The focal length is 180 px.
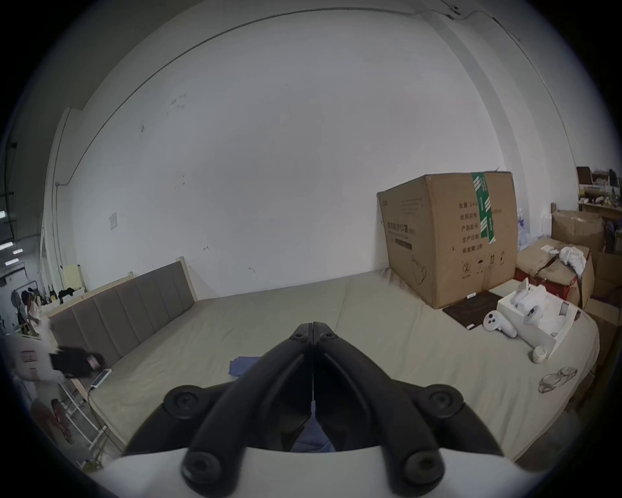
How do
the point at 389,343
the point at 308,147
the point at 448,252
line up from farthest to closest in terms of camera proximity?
the point at 308,147 > the point at 448,252 > the point at 389,343

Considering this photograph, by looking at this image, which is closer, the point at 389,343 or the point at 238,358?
the point at 389,343

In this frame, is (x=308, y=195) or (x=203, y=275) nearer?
(x=308, y=195)

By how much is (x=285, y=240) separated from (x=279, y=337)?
0.675m

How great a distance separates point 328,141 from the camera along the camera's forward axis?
1059 millimetres

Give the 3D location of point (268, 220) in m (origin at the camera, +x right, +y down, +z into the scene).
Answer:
(-0.279, -0.190, 1.179)

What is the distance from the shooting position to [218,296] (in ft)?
4.299

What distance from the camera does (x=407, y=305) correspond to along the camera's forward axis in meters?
0.667

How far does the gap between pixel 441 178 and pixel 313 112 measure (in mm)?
964

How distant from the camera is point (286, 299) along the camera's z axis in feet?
3.362

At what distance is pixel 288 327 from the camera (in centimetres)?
71.9

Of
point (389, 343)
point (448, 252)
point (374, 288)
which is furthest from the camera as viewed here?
point (374, 288)

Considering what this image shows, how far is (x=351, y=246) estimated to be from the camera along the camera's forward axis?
1175mm

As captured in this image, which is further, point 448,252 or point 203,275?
point 203,275

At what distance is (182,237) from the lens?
4.071ft

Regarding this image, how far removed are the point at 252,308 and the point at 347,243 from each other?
70.9cm

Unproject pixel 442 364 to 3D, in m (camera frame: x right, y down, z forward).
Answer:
(0.343, 0.299, 0.335)

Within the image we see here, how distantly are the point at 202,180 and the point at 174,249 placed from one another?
628 millimetres

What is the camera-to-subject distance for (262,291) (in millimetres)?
1244

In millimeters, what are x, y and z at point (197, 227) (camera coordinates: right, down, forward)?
(-863, -165, 1219)

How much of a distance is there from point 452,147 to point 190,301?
235.9cm

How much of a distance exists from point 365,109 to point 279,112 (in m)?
0.599

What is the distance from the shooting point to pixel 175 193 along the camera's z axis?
1.181 metres
